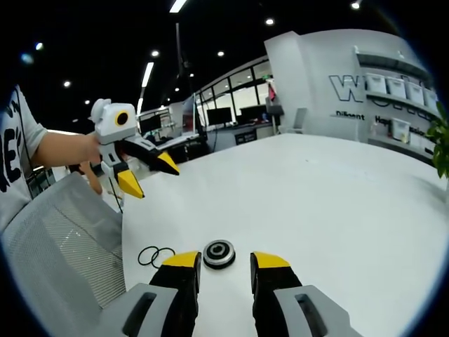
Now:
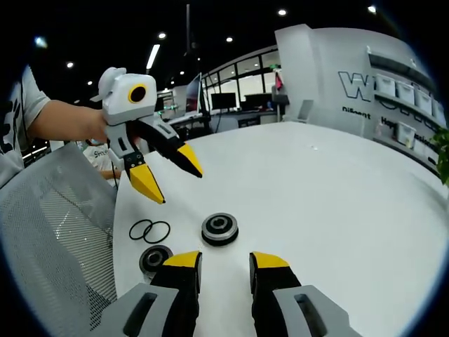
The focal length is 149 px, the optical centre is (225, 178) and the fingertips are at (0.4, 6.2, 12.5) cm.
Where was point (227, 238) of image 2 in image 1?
[225, 263]
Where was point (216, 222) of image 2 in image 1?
[215, 248]
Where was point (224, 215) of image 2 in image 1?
[222, 241]
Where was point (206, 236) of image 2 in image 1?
[207, 261]
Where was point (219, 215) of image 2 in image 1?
[218, 242]
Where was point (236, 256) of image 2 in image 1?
[234, 278]
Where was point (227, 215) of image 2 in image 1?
[225, 242]
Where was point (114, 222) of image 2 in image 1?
[122, 245]
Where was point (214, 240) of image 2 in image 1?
[214, 265]
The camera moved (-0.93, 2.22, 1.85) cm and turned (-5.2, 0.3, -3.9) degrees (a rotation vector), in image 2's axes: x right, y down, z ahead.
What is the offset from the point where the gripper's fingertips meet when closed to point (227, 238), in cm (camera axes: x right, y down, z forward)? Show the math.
In image 1: (225, 263)
Lens distortion: too large to triangulate
Estimated depth ≈ 15.1 cm
Right of the camera ≈ 0.2 cm
Down from the camera ≈ 6.5 cm
Offset = (right, down, depth) - fingertips = (0.2, 6.5, 15.1) - (0.4, 6.2, 12.5) = (-0.2, 0.3, 2.6) cm
Between the fingers? no
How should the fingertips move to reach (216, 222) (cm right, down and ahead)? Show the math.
In image 1: (215, 248)
Lens distortion: small
With the camera's turn undone = (215, 248) rotated by (5.2, -0.3, 3.9) degrees = (210, 231)
Shift in y = 231 - 222 = 9 px, too small to triangulate
Estimated depth ≈ 17.0 cm
Right of the camera = (x - centre x) · depth / focal length = (216 - 225) · 17.0 / 149 = -1.0 cm
Down from the camera = (y - centre y) · depth / focal length = (222 - 178) · 17.0 / 149 = 5.0 cm
Offset = (right, down, depth) - fingertips = (-1.0, 5.0, 17.0) - (0.4, 6.2, 12.5) = (-1.4, -1.2, 4.5) cm
Between the fingers? no
